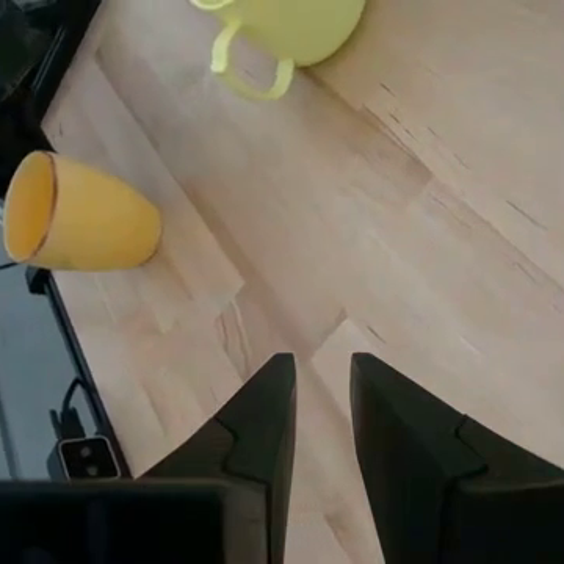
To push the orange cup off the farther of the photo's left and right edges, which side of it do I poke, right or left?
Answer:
left
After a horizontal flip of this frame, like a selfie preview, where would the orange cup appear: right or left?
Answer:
right
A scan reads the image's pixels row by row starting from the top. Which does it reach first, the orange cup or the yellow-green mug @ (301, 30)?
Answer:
the yellow-green mug
